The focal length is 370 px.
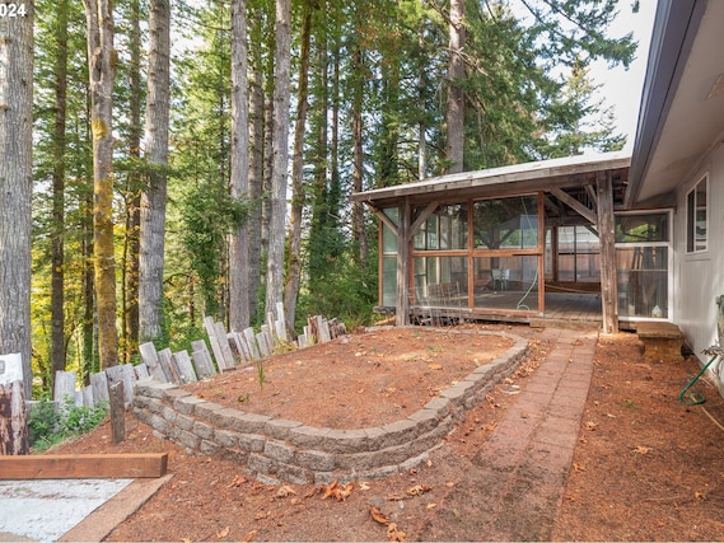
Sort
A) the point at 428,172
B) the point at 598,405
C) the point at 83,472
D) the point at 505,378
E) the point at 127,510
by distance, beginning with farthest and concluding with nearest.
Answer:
1. the point at 428,172
2. the point at 505,378
3. the point at 598,405
4. the point at 83,472
5. the point at 127,510

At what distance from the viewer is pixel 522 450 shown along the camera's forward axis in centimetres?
248

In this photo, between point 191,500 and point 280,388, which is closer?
point 191,500

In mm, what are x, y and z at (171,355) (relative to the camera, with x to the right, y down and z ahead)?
(-2122, 936, 4235)

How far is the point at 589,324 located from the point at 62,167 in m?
11.0

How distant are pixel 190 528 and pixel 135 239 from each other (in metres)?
10.9

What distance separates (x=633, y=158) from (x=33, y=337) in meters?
18.6

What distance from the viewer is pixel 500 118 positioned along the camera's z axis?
11438mm

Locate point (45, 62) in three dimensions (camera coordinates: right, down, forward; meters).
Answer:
(-7.78, -5.14, 9.45)

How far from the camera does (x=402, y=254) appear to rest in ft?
25.6

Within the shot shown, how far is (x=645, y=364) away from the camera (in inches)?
177

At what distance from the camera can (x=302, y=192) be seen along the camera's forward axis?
325 inches

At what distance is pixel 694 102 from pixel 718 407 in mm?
2649

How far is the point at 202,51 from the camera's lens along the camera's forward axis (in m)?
13.2

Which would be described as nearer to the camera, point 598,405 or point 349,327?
point 598,405

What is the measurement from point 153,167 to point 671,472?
25.3 feet

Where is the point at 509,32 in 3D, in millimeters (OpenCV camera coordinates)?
(4142, -6694, 10256)

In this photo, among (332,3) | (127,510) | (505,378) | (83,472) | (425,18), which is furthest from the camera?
(425,18)

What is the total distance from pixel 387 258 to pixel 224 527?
6837 millimetres

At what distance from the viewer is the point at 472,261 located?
7363mm

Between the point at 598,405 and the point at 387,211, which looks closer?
the point at 598,405

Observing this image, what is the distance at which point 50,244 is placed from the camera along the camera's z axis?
9.89 m

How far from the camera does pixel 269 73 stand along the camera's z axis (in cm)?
1041
